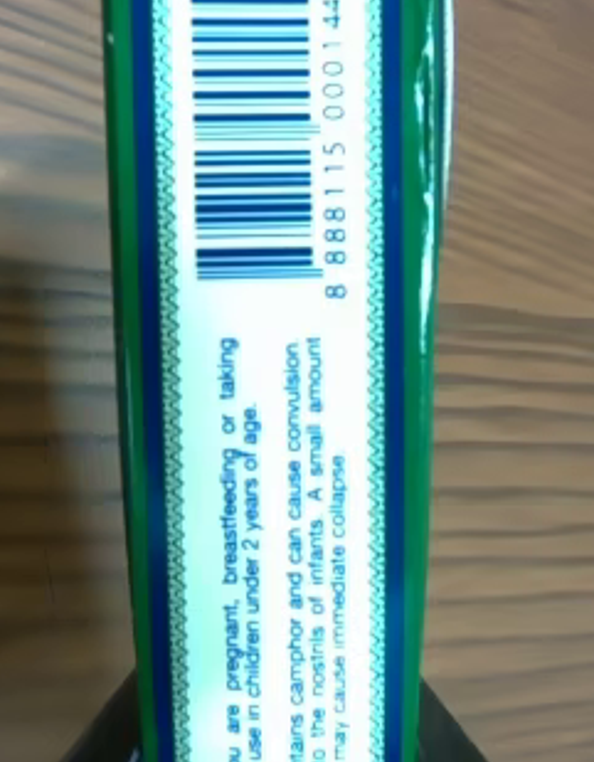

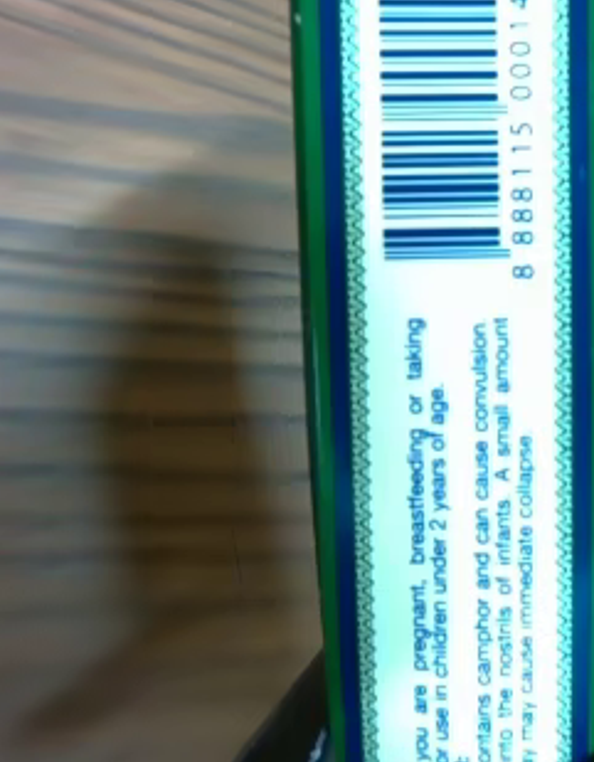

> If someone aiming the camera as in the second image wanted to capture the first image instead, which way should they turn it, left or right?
right
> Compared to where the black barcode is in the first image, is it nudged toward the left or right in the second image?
right
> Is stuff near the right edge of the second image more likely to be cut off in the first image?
no
